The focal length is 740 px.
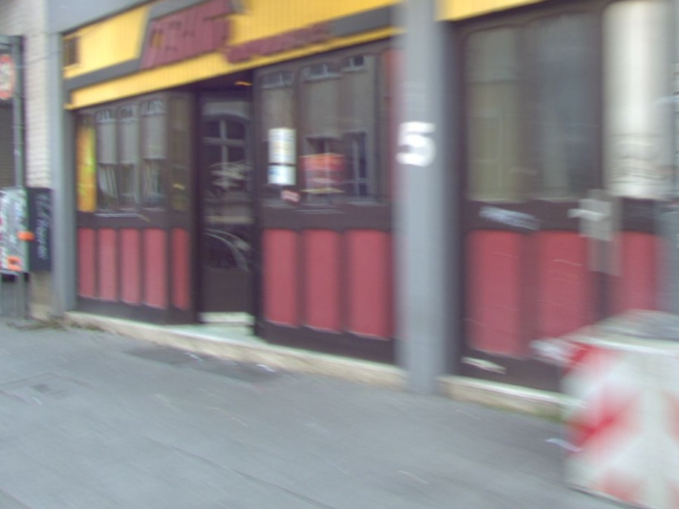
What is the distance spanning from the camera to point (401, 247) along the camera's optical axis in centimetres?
544

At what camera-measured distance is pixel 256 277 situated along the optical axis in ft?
26.5

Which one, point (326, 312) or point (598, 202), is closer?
point (598, 202)

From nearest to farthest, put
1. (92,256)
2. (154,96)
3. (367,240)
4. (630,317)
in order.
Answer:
(630,317) < (367,240) < (154,96) < (92,256)

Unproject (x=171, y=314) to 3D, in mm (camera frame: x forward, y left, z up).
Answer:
(8185, 1788, -628)

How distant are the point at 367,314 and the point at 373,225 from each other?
2.29 ft

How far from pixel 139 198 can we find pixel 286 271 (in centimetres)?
261

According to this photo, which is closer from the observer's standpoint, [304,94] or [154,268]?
[304,94]

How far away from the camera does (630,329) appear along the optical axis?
431 centimetres

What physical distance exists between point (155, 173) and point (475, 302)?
15.8 feet

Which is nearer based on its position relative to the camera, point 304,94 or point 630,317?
point 630,317

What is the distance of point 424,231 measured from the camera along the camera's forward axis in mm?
5252

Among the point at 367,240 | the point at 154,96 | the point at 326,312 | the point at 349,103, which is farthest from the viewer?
the point at 154,96

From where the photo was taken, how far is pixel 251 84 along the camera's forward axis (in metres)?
7.13

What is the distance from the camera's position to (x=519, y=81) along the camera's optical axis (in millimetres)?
5859

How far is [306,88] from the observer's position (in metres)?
7.17

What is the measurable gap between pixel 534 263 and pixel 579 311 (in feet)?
1.40

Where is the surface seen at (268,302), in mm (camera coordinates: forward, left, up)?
(7452, 692, -454)

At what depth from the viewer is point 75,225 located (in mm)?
9597

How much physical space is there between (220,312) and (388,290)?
9.88ft

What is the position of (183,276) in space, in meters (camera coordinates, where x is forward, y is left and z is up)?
(8.09, 1.64, -0.22)

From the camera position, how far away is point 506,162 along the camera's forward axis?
5.77 meters

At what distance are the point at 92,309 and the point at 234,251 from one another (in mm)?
1955
